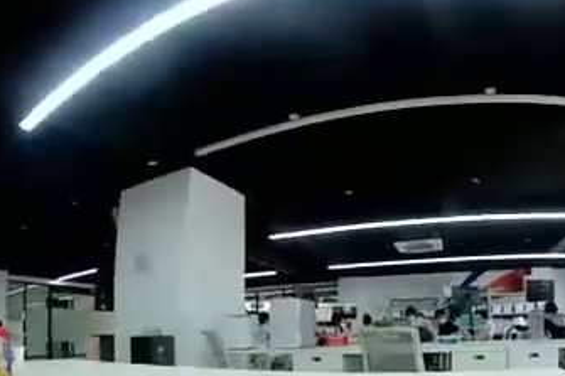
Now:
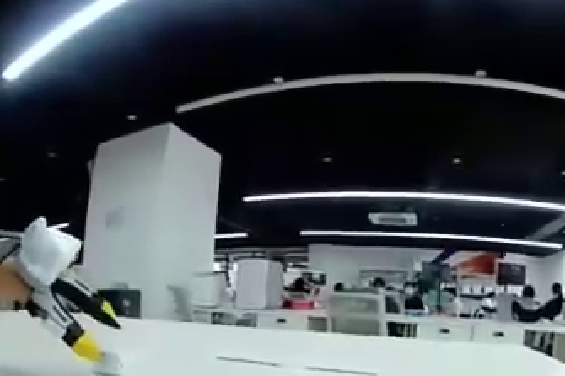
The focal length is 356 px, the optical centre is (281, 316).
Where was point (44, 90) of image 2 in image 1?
[64, 138]
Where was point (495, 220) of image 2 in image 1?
[518, 236]
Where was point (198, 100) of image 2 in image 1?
[217, 142]
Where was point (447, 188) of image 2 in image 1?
[469, 209]
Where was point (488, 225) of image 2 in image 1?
[512, 242]
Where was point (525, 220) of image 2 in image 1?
[548, 232]
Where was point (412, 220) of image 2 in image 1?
[438, 245]
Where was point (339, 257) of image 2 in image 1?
[369, 288]
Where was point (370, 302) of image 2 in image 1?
[403, 335]
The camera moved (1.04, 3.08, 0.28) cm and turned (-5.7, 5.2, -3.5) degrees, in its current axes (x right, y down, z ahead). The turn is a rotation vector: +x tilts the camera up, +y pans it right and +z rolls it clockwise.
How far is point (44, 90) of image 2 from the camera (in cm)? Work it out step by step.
Same point in image 1: (64, 138)
Lens distortion: too large to triangulate
Depth by eye ≈ 230.6 cm
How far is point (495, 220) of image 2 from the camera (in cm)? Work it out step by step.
Same point in image 1: (518, 236)
Lens distortion: too large to triangulate
Depth by eye ≈ 519.0 cm
